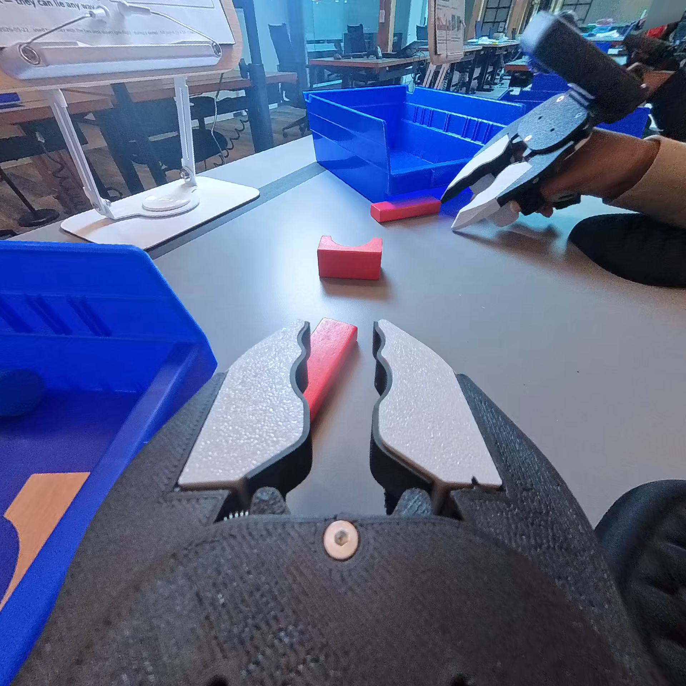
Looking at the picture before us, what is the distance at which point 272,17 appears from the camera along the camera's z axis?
348.7cm

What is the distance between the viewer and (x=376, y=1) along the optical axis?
3.826 metres

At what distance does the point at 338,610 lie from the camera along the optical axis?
0.138 ft

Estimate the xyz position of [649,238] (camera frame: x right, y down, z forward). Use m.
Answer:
(0.314, -0.107, 0.294)

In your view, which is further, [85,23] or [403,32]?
[403,32]

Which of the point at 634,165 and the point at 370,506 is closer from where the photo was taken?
the point at 370,506

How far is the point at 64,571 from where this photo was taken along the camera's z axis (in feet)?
0.300

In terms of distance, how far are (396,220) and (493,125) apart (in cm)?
21.3

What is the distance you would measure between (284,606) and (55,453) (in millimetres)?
204

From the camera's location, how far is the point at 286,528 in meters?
0.051

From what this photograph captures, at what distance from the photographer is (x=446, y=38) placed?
0.896 m

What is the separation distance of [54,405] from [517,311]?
355mm

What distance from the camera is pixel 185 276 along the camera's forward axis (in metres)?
0.295

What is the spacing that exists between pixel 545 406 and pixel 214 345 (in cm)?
24.1

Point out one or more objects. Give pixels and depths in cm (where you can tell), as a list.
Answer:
- blue bin (389, 148)
- red arch block (349, 259): 27.3 cm
- red pillar block (328, 356): 20.0 cm
- white stand (159, 208): 38.5 cm
- grey table (482, 334): 23.4 cm

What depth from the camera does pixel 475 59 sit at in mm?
4626

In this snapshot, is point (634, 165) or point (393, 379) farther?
point (634, 165)

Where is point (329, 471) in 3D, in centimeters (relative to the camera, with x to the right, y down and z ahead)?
(-0.8, 7.2, 16.1)
